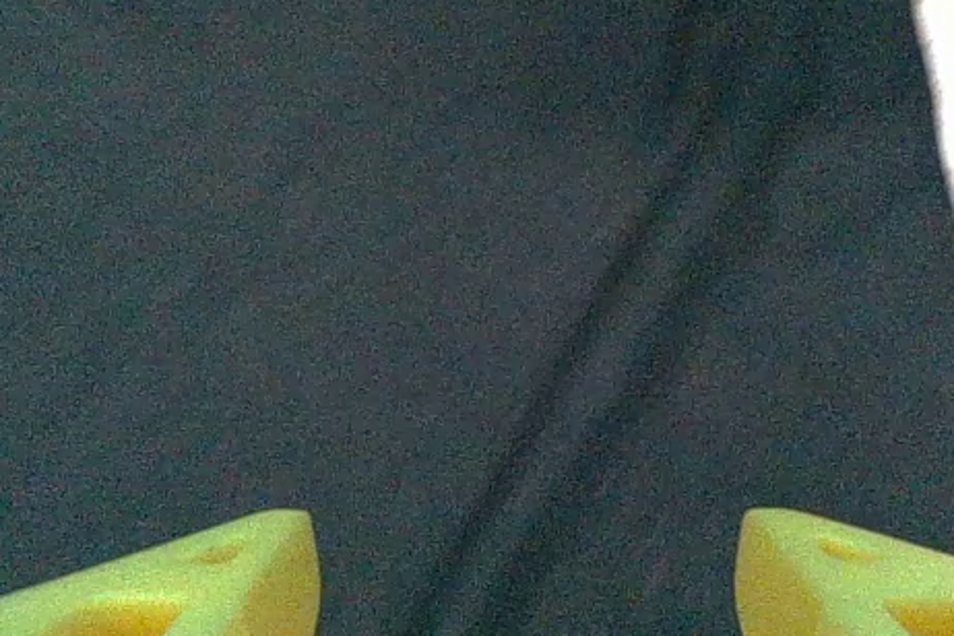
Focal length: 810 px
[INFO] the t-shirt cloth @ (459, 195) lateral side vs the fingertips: Left
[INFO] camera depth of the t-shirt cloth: 10.5 inches
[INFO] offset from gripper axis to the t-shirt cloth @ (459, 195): Left by 0.8 inches, then down by 1.2 inches
